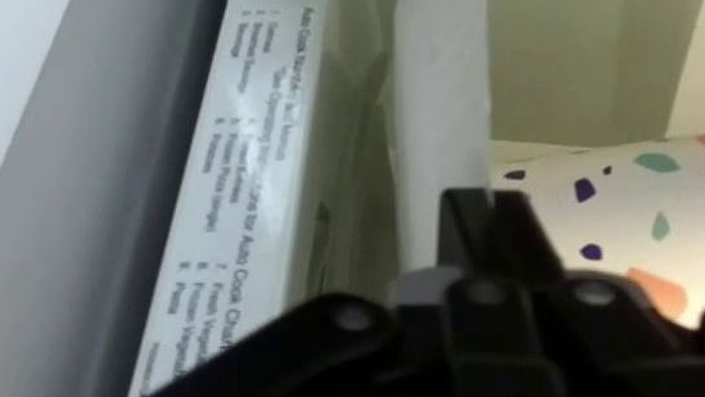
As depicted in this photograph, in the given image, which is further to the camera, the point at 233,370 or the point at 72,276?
the point at 72,276

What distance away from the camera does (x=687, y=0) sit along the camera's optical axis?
0.351m

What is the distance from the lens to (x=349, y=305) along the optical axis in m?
0.122

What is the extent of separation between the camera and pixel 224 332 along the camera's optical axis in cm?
19.9

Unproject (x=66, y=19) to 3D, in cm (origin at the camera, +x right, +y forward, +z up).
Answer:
(-6.3, 20.2, 3.9)

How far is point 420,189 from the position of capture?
0.608 ft

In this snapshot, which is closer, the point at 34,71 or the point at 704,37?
the point at 34,71

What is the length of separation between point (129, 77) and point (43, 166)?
0.169 feet

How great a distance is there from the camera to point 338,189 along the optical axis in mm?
257

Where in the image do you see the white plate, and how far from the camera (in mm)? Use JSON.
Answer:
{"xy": [443, 72], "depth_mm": 188}

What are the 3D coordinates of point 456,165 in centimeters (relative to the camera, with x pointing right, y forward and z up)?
(2.0, 17.9, 0.6)

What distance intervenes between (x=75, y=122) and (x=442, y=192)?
88 mm

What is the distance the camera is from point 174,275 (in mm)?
208

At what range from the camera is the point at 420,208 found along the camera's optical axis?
0.184 m

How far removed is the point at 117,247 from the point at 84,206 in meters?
0.021

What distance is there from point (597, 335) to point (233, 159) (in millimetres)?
127

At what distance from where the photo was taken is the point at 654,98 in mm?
395

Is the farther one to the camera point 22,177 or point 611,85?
point 611,85
